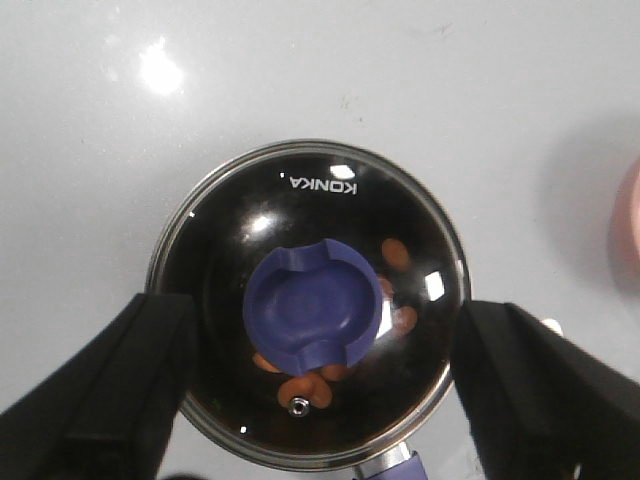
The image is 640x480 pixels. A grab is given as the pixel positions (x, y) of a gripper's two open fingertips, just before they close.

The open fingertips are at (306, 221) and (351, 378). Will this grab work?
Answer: Yes

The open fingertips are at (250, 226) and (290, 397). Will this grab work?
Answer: Yes

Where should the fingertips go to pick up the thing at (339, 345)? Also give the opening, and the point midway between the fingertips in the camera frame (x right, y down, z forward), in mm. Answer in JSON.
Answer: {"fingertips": [[232, 282], [398, 317]], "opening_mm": 83, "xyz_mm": [-3, 40, 239]}

